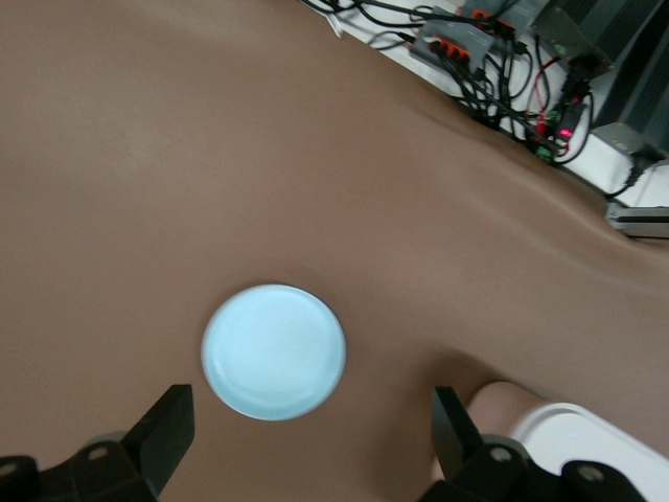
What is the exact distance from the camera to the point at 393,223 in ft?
1.89

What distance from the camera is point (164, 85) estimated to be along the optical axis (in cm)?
51.2

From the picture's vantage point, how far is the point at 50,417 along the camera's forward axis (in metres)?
0.52

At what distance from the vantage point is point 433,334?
599mm

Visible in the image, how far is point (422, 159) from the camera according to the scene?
0.57m

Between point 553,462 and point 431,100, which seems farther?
point 431,100

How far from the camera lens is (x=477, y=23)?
0.53 meters

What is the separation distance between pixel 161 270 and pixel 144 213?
2.99 inches

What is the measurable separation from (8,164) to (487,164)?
629mm

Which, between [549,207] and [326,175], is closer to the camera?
[326,175]

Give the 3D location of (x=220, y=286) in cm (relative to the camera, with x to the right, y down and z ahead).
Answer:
(-15.8, 4.1, 54.4)

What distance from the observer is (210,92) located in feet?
1.71

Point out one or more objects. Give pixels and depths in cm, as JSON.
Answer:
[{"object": "blue plate", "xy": [273, 351], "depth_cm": 55.7}]

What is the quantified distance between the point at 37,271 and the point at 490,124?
64.3cm

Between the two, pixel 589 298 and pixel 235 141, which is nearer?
pixel 235 141

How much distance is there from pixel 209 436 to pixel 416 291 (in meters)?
0.35

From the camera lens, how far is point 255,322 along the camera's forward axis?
549 millimetres

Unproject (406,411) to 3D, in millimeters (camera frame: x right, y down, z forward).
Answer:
(102, 233, 602)
